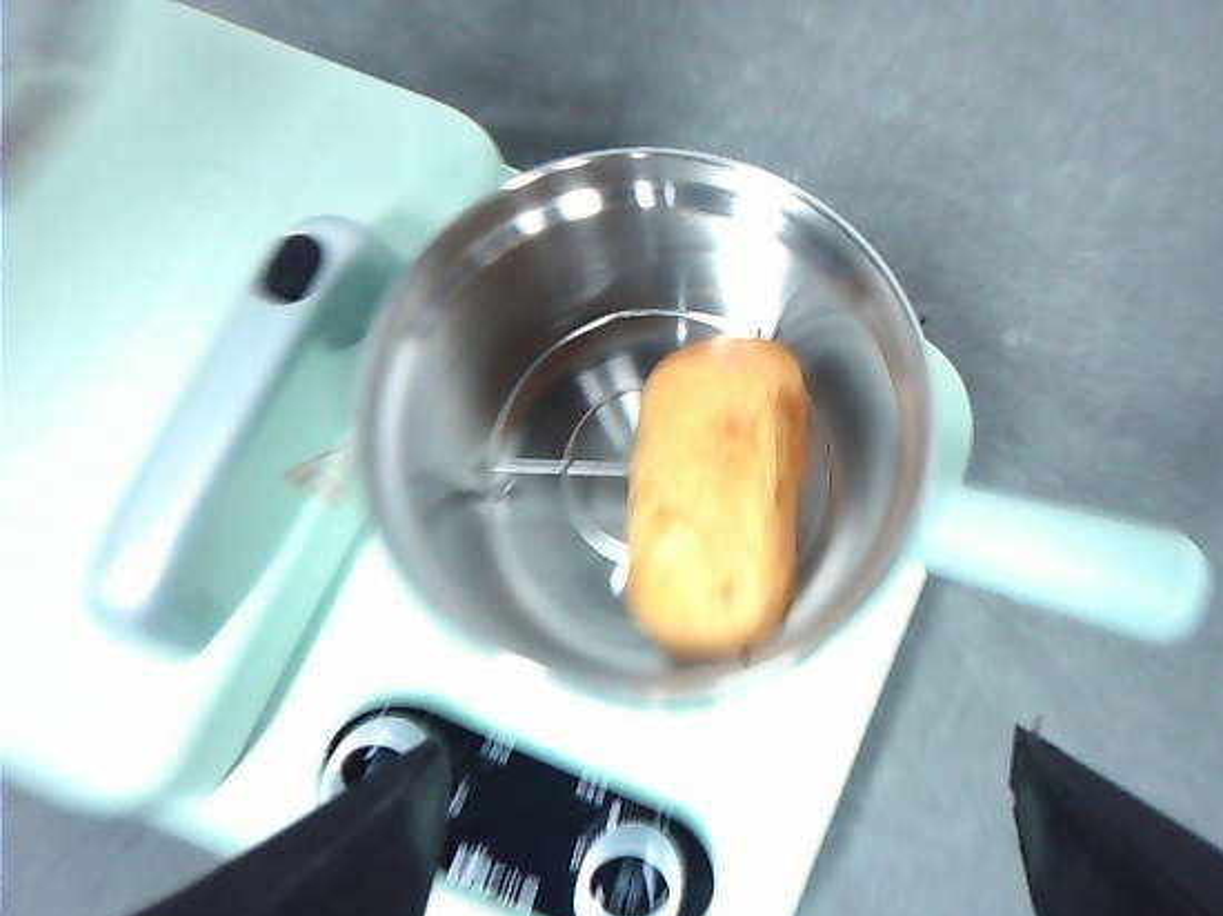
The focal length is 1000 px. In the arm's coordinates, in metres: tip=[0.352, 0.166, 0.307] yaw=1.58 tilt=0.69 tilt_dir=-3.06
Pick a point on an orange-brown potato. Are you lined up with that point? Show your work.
Orange-brown potato: pixel (717, 496)
Spot straight below the gripper: (765, 825)
Gap right in the image ~ -0.011 m
Gap up in the image ~ 0.081 m
Image right, in the arm's axes = (cos(yaw), sin(yaw)) = (cos(1.58), sin(1.58)) = (-0.009, 1.000)
Image up, in the arm's axes = (-sin(yaw), cos(yaw)) = (-1.000, -0.009)
Move = gap right * image right + gap up * image up = -0.011 * (-0.009, 1.000) + 0.081 * (-1.000, -0.009) = (-0.081, -0.012) m
Goal = tip + move = (0.352, 0.166) + (-0.081, -0.012) = (0.271, 0.154) m
Length of the move = sqrt((-0.081)**2 + (-0.012)**2) = 0.082 m
Lined up (within 0.02 m)? 0.082 >= 0.02, so no
